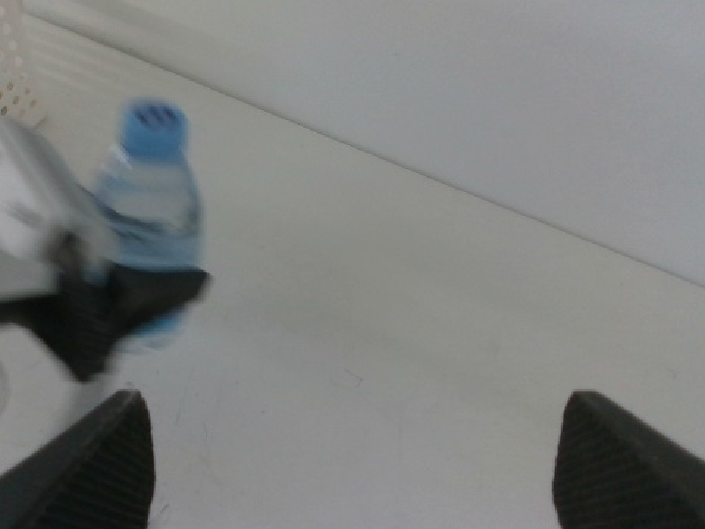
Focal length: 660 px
<question>Please tell me the depth of pixel (332, 265) as seen from the camera.</question>
<answer>54.5 centimeters.</answer>
<question>What's the depth to pixel (360, 404)?</question>
<answer>47.2 centimeters.</answer>
<question>Can you estimate how far pixel (360, 404) is from pixel (332, 265)?</question>
<answer>12.5 centimeters.</answer>
